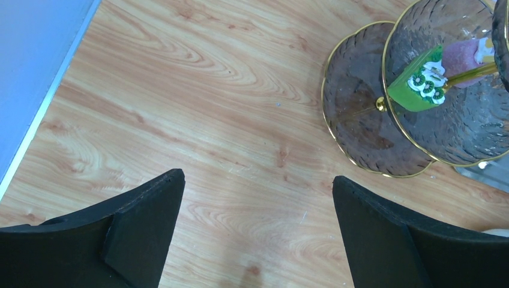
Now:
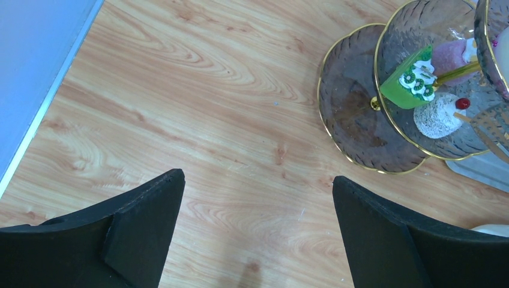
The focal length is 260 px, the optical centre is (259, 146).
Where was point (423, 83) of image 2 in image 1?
[433, 85]
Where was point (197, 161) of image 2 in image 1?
[197, 163]
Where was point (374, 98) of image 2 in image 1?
[380, 99]
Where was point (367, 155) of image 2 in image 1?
[372, 157]
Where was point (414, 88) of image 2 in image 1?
[423, 91]
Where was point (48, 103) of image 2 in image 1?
[48, 103]
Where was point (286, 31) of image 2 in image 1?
[290, 29]
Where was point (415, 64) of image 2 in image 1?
[425, 65]
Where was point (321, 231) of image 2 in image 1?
[323, 235]
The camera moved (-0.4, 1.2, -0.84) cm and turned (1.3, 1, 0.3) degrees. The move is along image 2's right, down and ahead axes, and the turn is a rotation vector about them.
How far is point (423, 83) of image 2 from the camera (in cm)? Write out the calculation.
Same point in image 1: (433, 85)
Lens distortion: small
Corrected for the turn = (433, 85) rotated by (-1.3, -1, -0.3) degrees = (425, 91)
Shift in y = 91 - 83 = 8 px, too small to triangulate
Depth by eye ~ 27.5 cm
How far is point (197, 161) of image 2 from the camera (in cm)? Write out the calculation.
Same point in image 1: (197, 163)
Lens distortion: small
Corrected for the turn = (197, 163) rotated by (-1.3, -1, -0.3) degrees = (192, 169)
Shift in y = 169 - 161 = 8 px, too small to triangulate
Depth by eye ~ 37.7 cm
